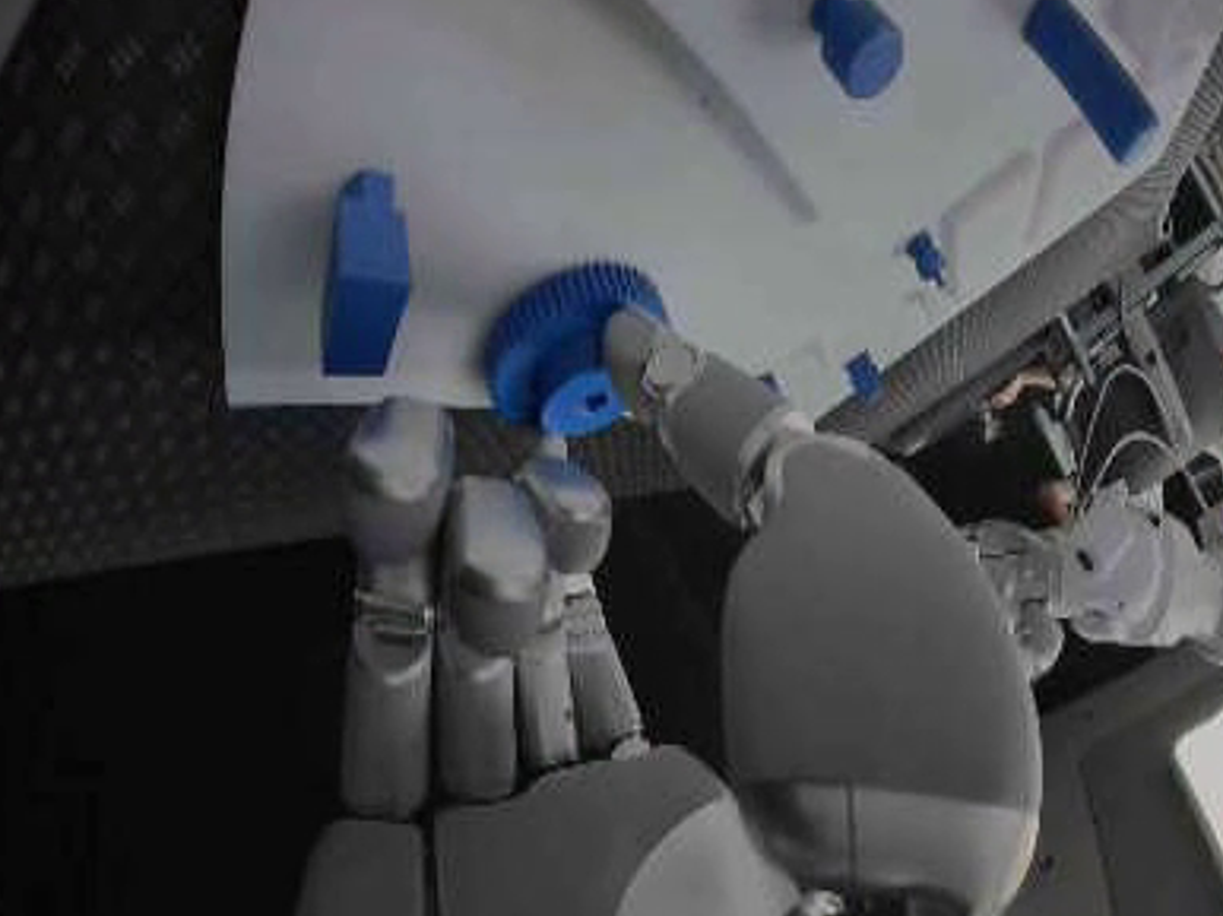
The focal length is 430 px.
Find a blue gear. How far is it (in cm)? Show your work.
Location: (543, 362)
Opposite edges: (530, 427), (609, 264)
Size in pixels = sqrt((609 - 530)**2 + (427 - 264)**2) = 181 px
True size ~ 5.1 cm
Depth = focal length * true size / size in pixels = 430 * 5.1 / 181 = 12.1 cm
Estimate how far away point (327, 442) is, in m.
0.12
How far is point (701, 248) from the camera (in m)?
0.12
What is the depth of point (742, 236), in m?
0.12
